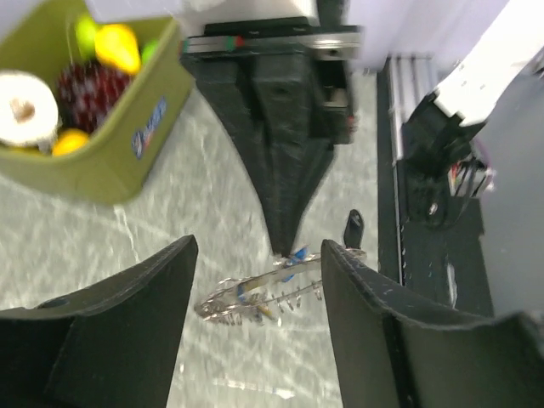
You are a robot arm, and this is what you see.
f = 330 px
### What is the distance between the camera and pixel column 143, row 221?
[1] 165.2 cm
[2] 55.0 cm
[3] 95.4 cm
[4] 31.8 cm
[2] 55.0 cm

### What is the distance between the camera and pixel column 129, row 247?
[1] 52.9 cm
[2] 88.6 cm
[1] 52.9 cm

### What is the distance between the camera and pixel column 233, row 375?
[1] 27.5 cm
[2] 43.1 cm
[2] 43.1 cm

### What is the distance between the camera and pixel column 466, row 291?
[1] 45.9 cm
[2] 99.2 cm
[1] 45.9 cm

